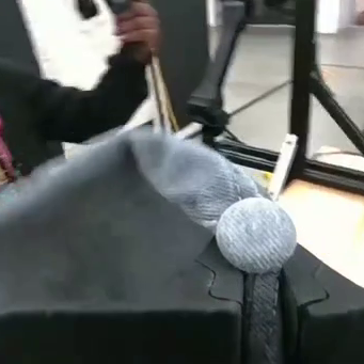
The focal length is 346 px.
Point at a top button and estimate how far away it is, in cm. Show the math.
Location: (255, 234)
Edge pixels: (226, 209), (286, 262)
Span in the image = √((286 − 226)² + (262 − 209)²) = 80 px
True span ≈ 1.8 cm
Depth = focal length × true span ÷ span in the image = 346 × 1.8 ÷ 80 = 7.8 cm
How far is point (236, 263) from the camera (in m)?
0.073
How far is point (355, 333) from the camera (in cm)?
4.1
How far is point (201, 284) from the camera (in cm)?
6.5
